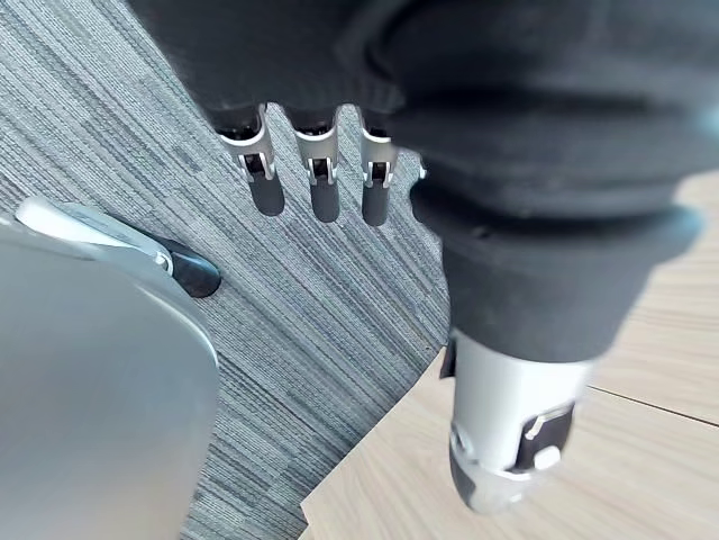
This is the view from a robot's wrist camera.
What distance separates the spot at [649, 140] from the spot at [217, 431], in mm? 668mm.
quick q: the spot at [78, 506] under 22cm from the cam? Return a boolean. True
